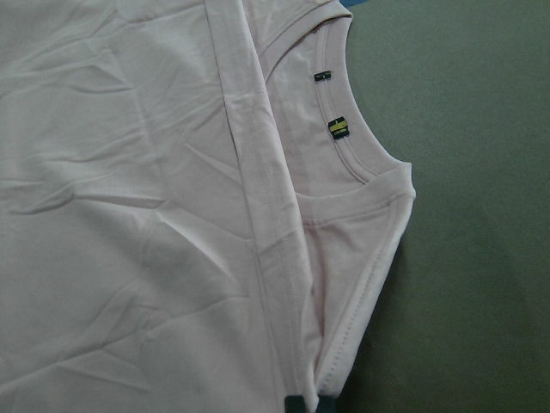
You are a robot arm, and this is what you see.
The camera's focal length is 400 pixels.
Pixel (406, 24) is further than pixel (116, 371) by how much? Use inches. 1.7 in
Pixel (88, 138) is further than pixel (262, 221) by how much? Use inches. 2.5 in
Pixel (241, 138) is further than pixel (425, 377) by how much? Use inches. 3.2 in
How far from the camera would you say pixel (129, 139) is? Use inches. 12.5 in
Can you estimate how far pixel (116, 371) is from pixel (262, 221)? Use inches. 5.3 in
